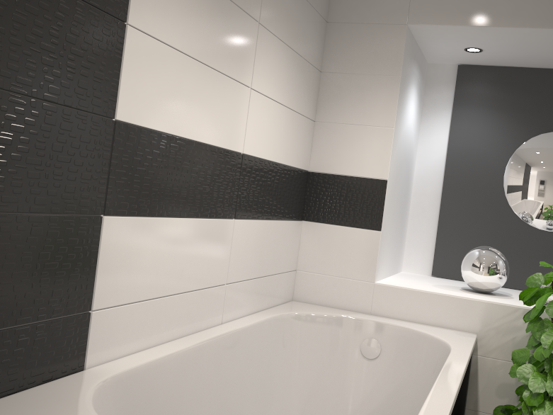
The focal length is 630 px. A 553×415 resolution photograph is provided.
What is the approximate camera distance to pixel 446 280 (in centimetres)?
395

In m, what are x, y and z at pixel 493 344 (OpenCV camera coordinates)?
(1.10, 0.69, 3.13)

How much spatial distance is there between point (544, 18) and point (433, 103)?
110cm

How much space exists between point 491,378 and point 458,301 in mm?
414

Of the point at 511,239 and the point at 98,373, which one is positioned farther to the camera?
the point at 511,239

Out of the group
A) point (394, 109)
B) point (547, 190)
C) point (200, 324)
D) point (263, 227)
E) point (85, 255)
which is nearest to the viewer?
point (85, 255)

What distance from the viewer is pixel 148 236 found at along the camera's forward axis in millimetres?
2079

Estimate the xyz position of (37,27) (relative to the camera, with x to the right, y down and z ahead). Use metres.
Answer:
(-0.57, -0.43, 1.52)

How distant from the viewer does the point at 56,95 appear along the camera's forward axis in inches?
63.5

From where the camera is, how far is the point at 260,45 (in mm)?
2712

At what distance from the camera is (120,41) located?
1821 mm

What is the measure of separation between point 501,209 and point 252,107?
6.52 feet

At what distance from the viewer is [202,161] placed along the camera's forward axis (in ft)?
7.74

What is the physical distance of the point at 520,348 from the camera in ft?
10.1

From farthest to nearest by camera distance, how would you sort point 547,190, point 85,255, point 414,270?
point 414,270
point 547,190
point 85,255

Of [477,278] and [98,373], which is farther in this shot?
[477,278]

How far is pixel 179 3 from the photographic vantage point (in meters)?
2.08

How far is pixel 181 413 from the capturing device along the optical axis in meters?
2.20

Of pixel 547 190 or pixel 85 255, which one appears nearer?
pixel 85 255

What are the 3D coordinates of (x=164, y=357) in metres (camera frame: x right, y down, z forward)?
(-0.37, 0.50, 2.10)

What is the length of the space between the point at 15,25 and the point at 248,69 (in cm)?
127

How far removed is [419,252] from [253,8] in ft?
7.05

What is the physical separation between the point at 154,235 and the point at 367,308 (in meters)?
1.61
